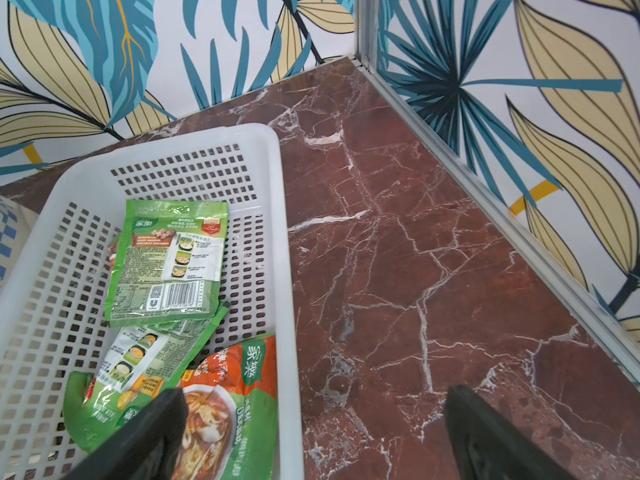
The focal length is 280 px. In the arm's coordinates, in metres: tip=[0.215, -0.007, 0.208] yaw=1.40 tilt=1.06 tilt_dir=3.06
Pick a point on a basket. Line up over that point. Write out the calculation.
Basket: pixel (33, 273)
Where the gripper would land: (346, 425)
Error right in the image ≈ -0.294 m
Error up in the image ≈ 0.114 m
Image right, in the arm's axes = (cos(yaw), sin(yaw)) = (cos(1.40), sin(1.40)) = (0.170, 0.985)
Image up, in the arm's axes = (-sin(yaw), cos(yaw)) = (-0.985, 0.170)
Move = error right × image right + error up × image up = -0.294 × (0.170, 0.985) + 0.114 × (-0.985, 0.170) = (-0.162, -0.270) m
Target = tip + move = (0.215, -0.007) + (-0.162, -0.270) = (0.053, -0.277) m
Length of the move = √((-0.162)² + (-0.270)²) = 0.315 m
Lined up before the move (within 0.02 m)? 0.315 ≥ 0.02, so no
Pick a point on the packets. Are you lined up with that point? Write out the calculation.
Packets: pixel (167, 260)
Where the gripper would land: (346, 425)
Error right in the image ≈ -0.208 m
Error up in the image ≈ 0.159 m
Image right, in the arm's axes = (cos(yaw), sin(yaw)) = (cos(1.40), sin(1.40)) = (0.170, 0.985)
Image up, in the arm's axes = (-sin(yaw), cos(yaw)) = (-0.985, 0.170)
Move = error right × image right + error up × image up = -0.208 × (0.170, 0.985) + 0.159 × (-0.985, 0.170) = (-0.192, -0.178) m
Target = tip + move = (0.215, -0.007) + (-0.192, -0.178) = (0.023, -0.185) m
Length of the move = √((-0.192)² + (-0.178)²) = 0.262 m
Lined up (within 0.02 m)? 0.262 ≥ 0.02, so no
